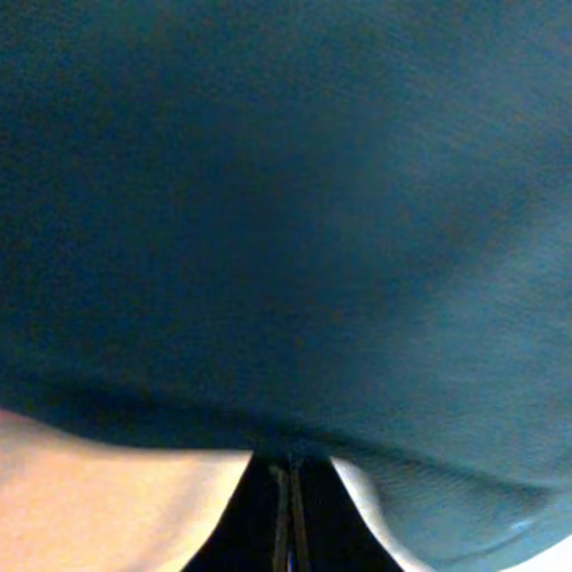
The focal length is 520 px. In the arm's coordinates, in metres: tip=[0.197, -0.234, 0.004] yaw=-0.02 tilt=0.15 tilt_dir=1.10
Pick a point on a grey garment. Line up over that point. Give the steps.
Grey garment: at (312, 172)
Spot straight below the gripper: (279, 427)
Offset right in the picture ≈ 0.004 m
Offset up in the picture ≈ 0.054 m
Picture right, in the arm's axes = (cos(yaw), sin(yaw)) = (cos(-0.02), sin(-0.02)) = (1.000, -0.020)
Picture up, in the arm's axes = (-sin(yaw), cos(yaw)) = (0.020, 1.000)
Move = offset right × picture right + offset up × picture up = 0.004 × (1.000, -0.020) + 0.054 × (0.020, 1.000) = (0.005, 0.054) m
Goal = tip + move = (0.197, -0.234) + (0.005, 0.054) = (0.202, -0.180) m
Length of the move = √(0.005² + 0.054²) = 0.054 m
Already lined up (within 0.02 m)? 0.054 ≥ 0.02, so no
